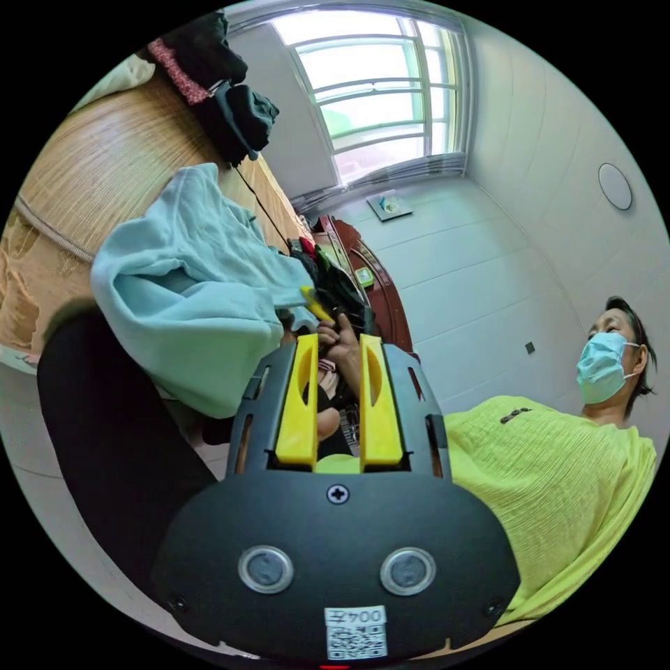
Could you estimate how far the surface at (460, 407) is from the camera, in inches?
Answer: Looks like 74.8 in.
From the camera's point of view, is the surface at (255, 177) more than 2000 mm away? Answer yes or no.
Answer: No.
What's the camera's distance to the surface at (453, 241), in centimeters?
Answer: Estimated at 241.7 cm.
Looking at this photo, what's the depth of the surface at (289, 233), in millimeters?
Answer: Maybe 1401 mm.
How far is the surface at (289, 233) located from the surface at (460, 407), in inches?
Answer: Straight line: 96.9 in.
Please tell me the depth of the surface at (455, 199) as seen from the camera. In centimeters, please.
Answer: 258.9 cm.
